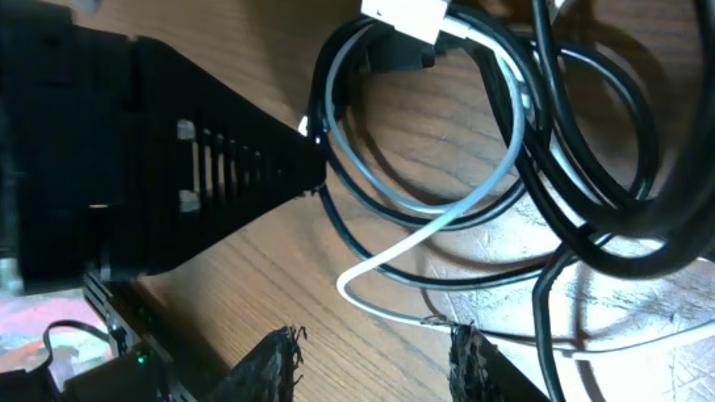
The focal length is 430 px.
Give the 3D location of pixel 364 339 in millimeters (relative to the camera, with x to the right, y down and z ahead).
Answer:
(4, 70, 213)

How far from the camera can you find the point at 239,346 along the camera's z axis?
307 mm

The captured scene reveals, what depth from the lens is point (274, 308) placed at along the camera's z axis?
26.5 centimetres

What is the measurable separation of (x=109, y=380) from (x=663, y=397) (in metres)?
0.366

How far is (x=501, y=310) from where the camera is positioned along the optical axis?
158 millimetres

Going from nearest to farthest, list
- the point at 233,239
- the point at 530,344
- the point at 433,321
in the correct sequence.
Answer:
the point at 530,344 < the point at 433,321 < the point at 233,239

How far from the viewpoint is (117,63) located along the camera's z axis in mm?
108

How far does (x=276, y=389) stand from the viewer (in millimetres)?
79

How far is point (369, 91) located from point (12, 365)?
1.002m

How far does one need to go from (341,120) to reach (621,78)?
10.8cm

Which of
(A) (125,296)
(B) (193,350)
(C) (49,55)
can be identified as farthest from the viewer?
(A) (125,296)

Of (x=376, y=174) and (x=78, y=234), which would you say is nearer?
(x=78, y=234)

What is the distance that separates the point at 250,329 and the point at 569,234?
0.755 ft

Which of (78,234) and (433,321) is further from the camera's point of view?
(433,321)

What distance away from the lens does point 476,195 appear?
145 mm

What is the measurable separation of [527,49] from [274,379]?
4.35 inches

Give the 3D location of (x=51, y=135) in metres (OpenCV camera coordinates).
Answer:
(-0.066, -0.014, 0.093)

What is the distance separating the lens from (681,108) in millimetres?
111

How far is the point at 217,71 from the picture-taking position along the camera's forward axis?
24.9 cm

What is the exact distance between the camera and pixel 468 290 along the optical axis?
16.5cm

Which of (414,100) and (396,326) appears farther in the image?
(396,326)

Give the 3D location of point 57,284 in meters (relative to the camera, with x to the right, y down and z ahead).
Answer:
(-0.067, 0.019, 0.094)

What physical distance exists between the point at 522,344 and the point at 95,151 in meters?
0.149
